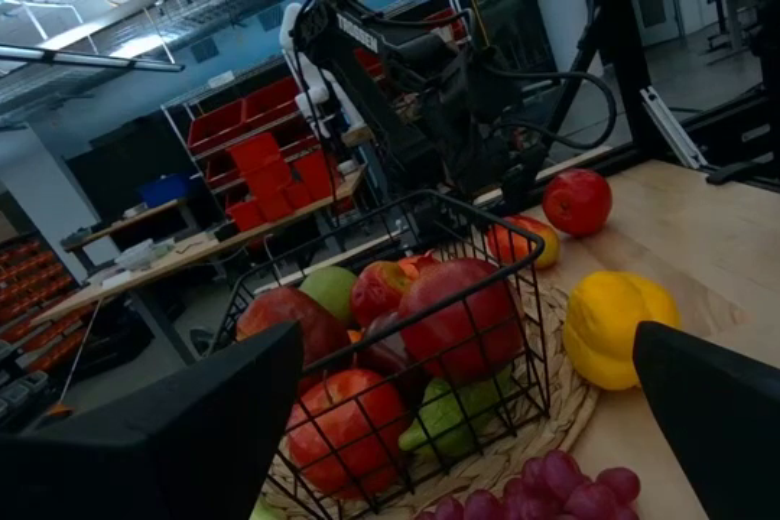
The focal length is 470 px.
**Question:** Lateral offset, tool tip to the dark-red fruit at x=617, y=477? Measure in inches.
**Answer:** Just about 3.2 in to the right.

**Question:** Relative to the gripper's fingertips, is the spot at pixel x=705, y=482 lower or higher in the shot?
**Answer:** The spot at pixel x=705, y=482 is lower in the shot.

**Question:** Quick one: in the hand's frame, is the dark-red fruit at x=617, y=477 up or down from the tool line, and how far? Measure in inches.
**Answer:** The gripper should go 5.0 in down.

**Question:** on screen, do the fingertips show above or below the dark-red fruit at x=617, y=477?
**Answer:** In the shot, the fingertips are above the dark-red fruit at x=617, y=477.

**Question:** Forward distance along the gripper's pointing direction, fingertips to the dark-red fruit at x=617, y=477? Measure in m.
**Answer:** About 0.089 m.

